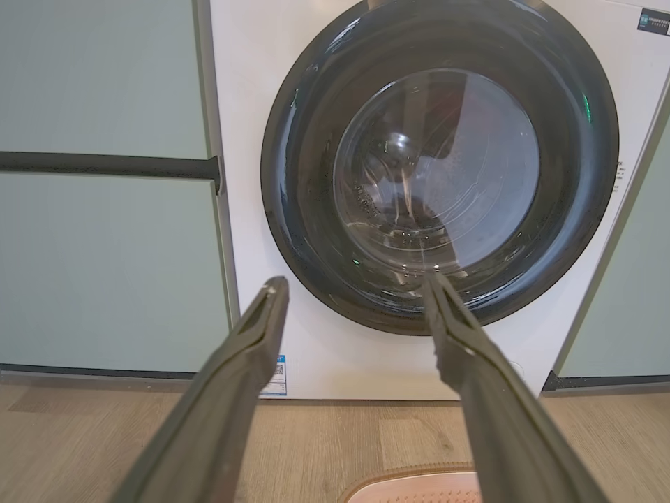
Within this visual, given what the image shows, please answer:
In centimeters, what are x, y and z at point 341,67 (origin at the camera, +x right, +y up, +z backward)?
(0.8, 22.0, -39.9)

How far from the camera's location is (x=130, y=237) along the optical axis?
547mm

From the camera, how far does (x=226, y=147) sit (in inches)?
18.34

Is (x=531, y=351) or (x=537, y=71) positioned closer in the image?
(x=537, y=71)

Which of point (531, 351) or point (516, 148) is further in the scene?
point (531, 351)

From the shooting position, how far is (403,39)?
0.39 m

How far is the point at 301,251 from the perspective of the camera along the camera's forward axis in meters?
0.51

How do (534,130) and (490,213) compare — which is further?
(490,213)

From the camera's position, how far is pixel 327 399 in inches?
28.81

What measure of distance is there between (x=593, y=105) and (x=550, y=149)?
0.240ft

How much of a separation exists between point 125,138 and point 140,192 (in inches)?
3.01

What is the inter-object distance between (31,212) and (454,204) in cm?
63.9

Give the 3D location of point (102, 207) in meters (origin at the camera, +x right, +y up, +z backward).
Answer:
(-0.343, 0.066, -0.523)

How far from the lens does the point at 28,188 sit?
0.51 meters

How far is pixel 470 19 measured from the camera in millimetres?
371

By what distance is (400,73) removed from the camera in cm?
41.4

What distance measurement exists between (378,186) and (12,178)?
52.8cm

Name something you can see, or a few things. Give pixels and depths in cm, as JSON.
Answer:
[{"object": "dark round door", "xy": [440, 175], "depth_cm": 49.4}]
